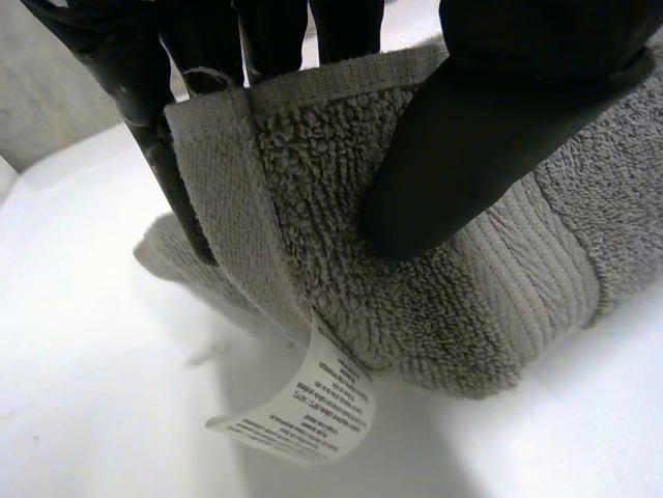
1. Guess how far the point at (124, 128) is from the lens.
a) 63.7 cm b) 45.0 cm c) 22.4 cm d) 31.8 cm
a) 63.7 cm
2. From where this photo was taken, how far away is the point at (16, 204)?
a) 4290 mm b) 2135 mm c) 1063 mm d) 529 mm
d) 529 mm
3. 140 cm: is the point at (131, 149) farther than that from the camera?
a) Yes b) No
b) No
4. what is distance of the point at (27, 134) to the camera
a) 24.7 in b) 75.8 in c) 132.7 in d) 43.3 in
a) 24.7 in
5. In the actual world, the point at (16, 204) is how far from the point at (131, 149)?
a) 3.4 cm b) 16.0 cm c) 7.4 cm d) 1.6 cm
b) 16.0 cm
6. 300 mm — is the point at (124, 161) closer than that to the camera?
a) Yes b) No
b) No
